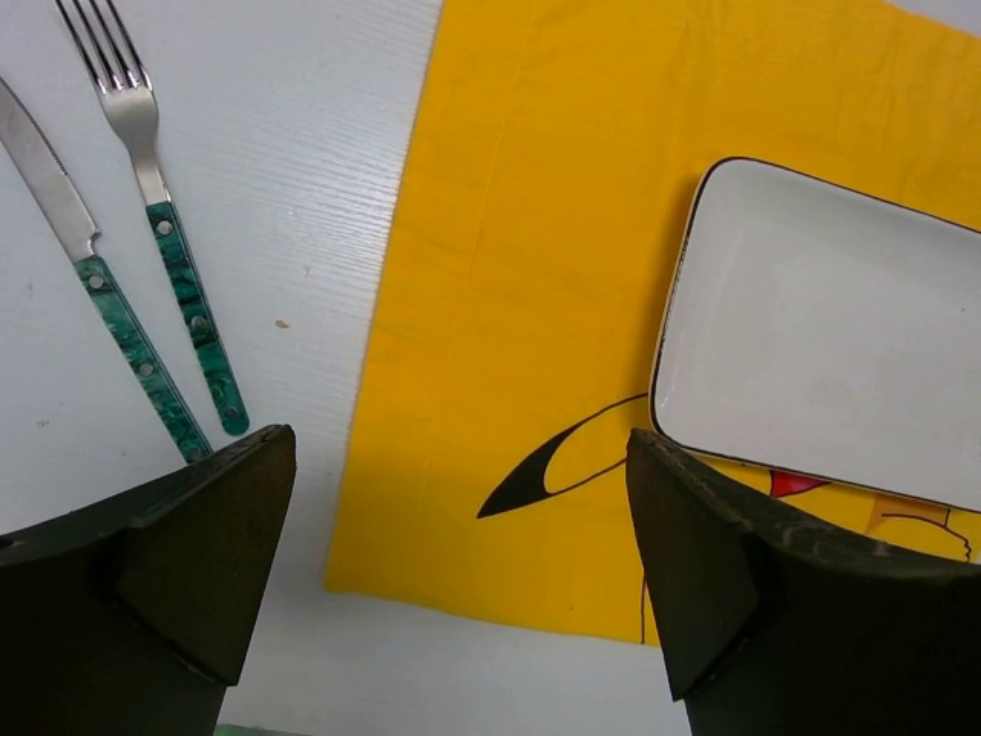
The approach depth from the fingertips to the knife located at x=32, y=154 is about 17.0 cm.
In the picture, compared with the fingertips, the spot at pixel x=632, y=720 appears lower.
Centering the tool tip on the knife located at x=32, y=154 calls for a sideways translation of 20.2 cm to the left.
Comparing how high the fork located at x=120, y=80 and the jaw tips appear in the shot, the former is higher.
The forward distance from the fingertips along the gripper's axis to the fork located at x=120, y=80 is 20.1 cm.
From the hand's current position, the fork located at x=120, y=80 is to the left.
